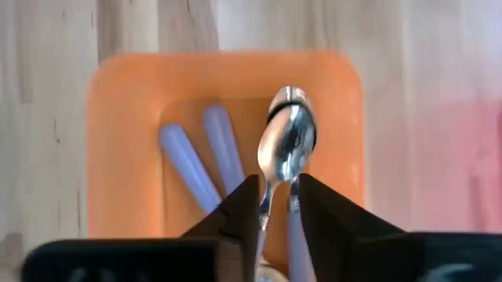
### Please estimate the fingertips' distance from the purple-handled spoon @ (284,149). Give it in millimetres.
About 29 millimetres straight-line.

